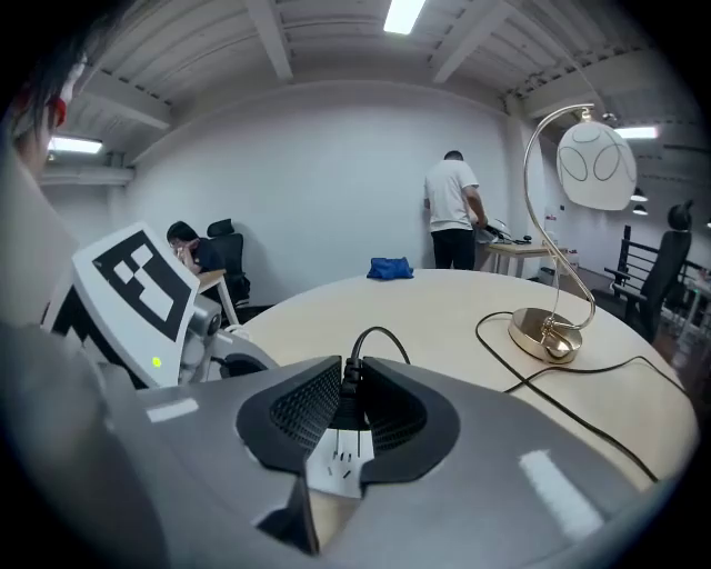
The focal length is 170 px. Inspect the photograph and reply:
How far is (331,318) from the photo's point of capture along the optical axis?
0.358m

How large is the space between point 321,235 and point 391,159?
38.82 inches

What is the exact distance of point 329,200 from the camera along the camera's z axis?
1.447m

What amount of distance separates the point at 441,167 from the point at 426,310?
1300 mm

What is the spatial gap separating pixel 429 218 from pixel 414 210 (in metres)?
0.178

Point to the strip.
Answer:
(340, 468)

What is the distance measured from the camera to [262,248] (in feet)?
5.008

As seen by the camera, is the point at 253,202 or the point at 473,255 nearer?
the point at 473,255

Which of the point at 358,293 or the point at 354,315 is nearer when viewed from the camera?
the point at 354,315

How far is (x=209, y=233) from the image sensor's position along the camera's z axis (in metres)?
1.321

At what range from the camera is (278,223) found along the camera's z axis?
1.468m

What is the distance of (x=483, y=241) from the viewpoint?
1.154m

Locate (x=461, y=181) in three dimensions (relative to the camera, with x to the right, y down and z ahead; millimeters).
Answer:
(768, -722, 1003)

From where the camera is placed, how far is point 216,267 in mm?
1281

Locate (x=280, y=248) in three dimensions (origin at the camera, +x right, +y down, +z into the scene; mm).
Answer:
(-741, -315, 1546)

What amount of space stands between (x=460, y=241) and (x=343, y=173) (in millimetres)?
1157

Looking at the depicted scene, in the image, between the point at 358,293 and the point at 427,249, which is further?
the point at 427,249

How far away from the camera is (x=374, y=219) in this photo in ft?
5.042

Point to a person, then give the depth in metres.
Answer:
[453,211], 1.098 metres
